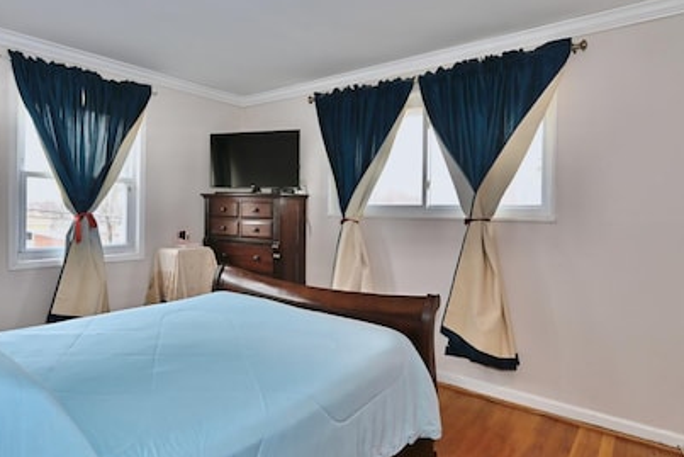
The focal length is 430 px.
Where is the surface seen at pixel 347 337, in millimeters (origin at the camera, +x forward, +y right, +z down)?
(1844, 3, 455)

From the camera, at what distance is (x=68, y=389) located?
1.16m

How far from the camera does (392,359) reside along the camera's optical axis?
1791mm

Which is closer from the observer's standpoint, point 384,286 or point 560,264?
point 560,264

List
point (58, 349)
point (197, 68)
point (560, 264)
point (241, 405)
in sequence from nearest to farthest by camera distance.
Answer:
point (241, 405) < point (58, 349) < point (560, 264) < point (197, 68)

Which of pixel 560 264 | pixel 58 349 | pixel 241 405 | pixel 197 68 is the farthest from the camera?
pixel 197 68

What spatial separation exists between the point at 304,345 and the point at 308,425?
0.44 m

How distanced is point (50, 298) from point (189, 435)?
2.63m

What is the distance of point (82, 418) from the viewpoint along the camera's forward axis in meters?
1.02

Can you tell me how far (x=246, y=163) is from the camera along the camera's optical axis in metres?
3.90

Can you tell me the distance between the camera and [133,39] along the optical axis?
277 centimetres

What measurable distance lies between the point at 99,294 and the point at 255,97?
243 centimetres

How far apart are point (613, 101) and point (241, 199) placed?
9.23 feet

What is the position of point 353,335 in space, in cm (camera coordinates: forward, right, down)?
(187, 3, 45)

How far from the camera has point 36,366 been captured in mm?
1316

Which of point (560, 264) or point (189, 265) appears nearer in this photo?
point (560, 264)

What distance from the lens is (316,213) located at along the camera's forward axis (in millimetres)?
3908

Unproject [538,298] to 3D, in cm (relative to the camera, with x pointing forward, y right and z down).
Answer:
(299, 124, 44)

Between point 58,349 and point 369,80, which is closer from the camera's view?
point 58,349

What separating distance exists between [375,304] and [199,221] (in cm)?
257

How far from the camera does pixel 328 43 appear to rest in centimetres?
299

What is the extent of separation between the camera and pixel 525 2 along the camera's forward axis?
98.4 inches

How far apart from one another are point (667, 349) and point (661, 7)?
6.16 feet
